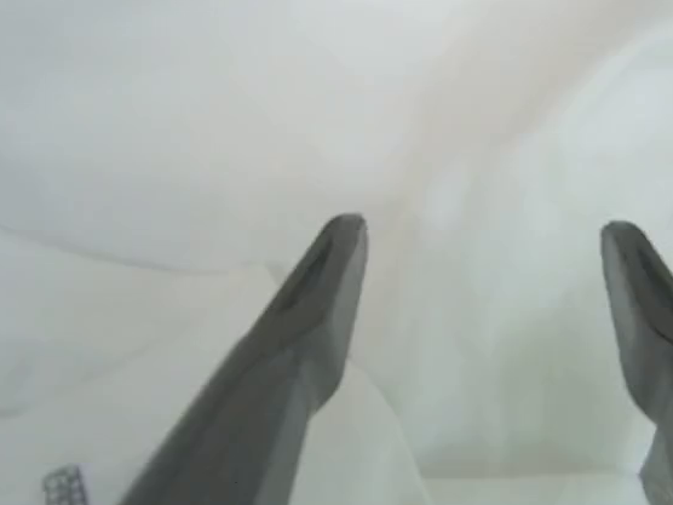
Q: What's the depth of the garment at [292, 23] in this frame? Round it.
A: approximately 18cm
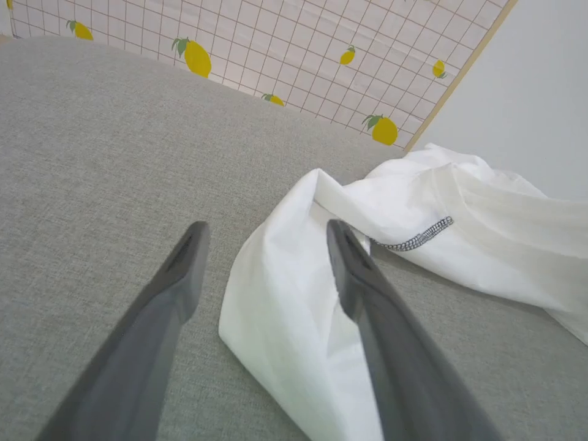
Q: What's the depth of the sleeve at [288, 306] in this frame? Round it.
A: approximately 15cm
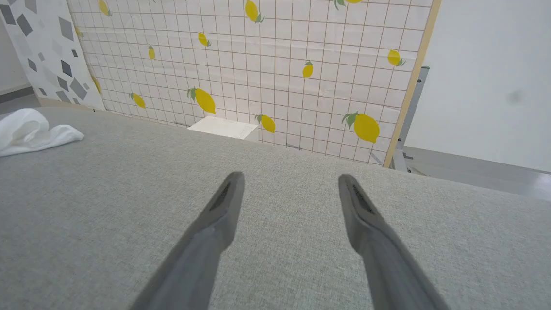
Q: What's the depth of the white box at [224, 127] in this frame? Round it.
A: approximately 87cm
